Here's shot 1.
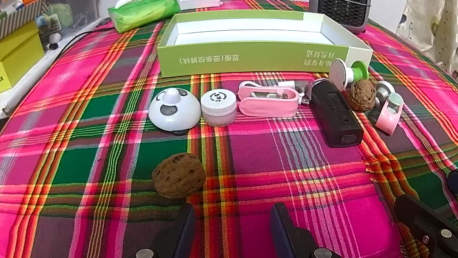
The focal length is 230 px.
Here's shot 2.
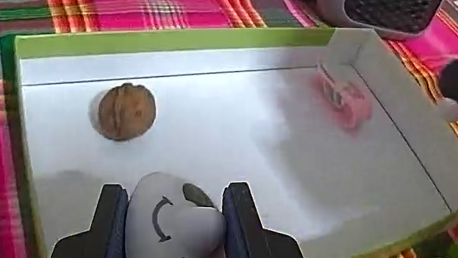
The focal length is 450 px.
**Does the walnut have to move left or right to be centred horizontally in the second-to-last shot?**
left

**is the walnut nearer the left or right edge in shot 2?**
left

